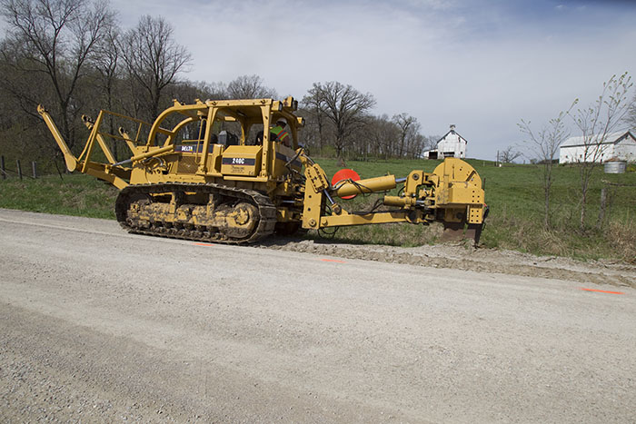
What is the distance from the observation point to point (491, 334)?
316 centimetres

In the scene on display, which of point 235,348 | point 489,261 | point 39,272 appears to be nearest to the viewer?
point 235,348

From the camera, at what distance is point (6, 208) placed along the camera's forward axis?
1316 cm

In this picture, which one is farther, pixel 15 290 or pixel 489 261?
pixel 489 261

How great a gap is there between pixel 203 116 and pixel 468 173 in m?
5.91

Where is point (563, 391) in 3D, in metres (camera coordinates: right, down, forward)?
(1.64, 1.20, 2.33)

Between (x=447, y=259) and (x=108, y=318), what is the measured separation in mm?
5071

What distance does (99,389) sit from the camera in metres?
2.25

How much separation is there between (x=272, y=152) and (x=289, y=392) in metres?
5.75

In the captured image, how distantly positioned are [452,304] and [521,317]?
666 mm

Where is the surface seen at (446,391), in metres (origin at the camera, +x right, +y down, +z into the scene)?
(0.85, 1.18, 2.30)

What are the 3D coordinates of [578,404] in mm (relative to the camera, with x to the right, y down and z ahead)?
(1634, 1209, 2197)

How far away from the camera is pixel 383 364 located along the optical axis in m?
2.61

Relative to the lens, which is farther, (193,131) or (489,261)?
(193,131)

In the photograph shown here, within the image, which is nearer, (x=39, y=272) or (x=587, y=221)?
(x=39, y=272)

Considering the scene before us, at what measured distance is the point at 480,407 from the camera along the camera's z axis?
2.15 meters

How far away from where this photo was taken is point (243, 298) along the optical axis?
392 centimetres

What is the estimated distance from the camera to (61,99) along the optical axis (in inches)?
1049

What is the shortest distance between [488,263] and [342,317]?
3.56 m

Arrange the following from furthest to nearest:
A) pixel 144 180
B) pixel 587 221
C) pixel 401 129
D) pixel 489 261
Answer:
pixel 401 129, pixel 587 221, pixel 144 180, pixel 489 261

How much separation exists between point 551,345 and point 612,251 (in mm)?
6938

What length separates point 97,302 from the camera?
3678 mm

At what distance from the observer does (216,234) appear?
24.6ft
